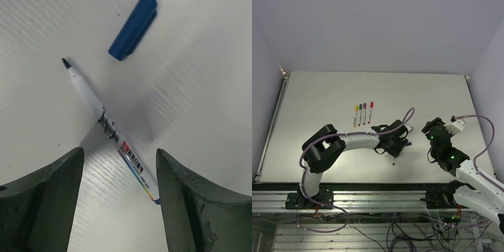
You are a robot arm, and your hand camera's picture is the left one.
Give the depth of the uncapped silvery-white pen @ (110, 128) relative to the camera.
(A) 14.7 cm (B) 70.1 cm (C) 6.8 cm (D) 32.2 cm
A

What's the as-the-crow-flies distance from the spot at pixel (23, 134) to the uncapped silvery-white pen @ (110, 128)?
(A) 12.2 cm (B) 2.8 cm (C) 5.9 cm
C

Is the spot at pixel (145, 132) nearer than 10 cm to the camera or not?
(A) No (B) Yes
A

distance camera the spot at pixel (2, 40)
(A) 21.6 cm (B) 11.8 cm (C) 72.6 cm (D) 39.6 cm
B

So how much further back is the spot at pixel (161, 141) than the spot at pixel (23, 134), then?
2.4 cm

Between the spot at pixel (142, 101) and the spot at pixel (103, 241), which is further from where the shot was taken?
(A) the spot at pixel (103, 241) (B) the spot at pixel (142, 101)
A

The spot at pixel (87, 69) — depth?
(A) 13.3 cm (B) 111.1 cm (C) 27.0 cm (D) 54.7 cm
A

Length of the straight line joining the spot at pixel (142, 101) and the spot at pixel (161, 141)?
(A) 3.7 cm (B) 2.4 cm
A

